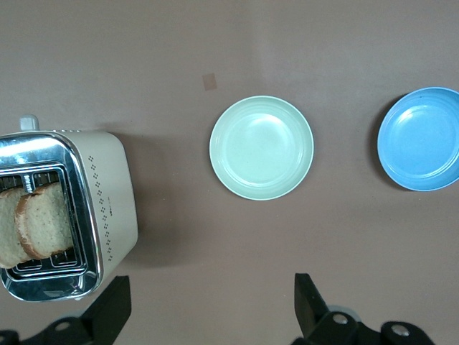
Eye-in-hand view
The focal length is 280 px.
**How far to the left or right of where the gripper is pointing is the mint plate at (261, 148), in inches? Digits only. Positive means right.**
2.7

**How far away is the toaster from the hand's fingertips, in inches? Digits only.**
13.2

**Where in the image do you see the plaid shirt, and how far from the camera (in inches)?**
no plaid shirt in this image

